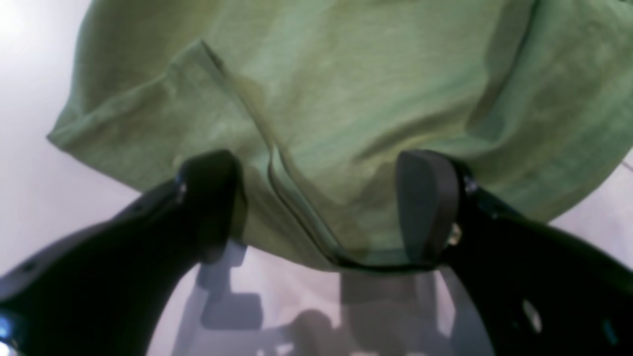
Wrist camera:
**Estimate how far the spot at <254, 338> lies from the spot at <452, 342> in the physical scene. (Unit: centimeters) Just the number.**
7.8

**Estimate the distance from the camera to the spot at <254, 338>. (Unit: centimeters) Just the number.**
10.7

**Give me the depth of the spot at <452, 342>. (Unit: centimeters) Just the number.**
10.5

